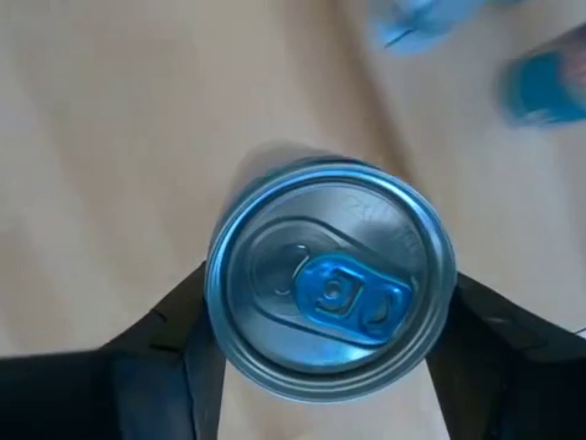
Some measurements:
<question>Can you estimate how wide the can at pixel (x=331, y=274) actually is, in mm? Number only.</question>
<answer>50</answer>
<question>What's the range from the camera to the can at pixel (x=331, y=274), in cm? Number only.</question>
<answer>8.0</answer>
